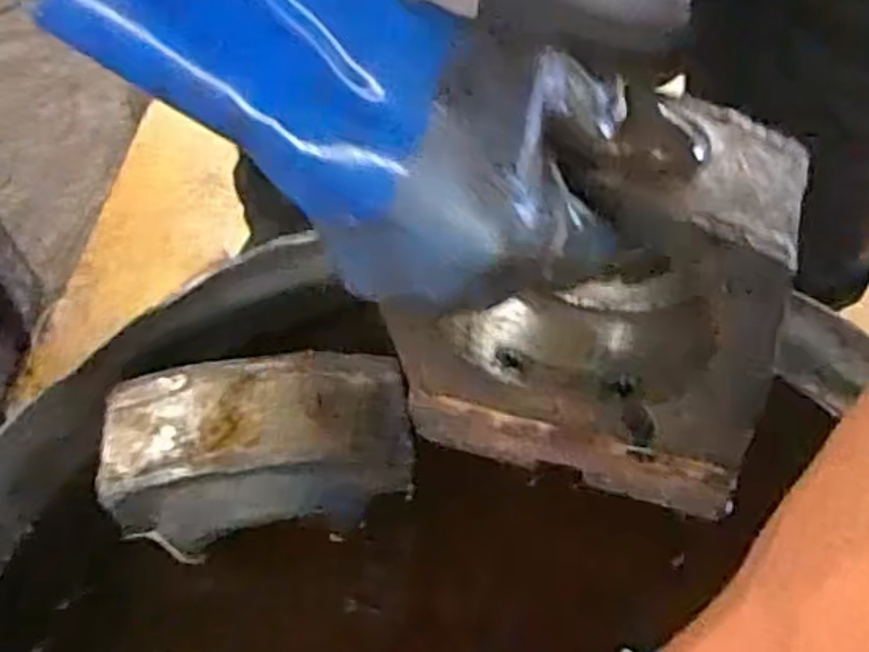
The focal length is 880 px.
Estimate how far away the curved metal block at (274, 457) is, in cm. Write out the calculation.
Edges: (95, 488), (409, 419)
Physical size ≈ 17.1 cm
Apparent size = √((409 - 95)² + (488 - 419)²) = 321 px
Distance from the camera = focal length × physical size / apparent size = 880 × 17.1 / 321 = 46.9 cm
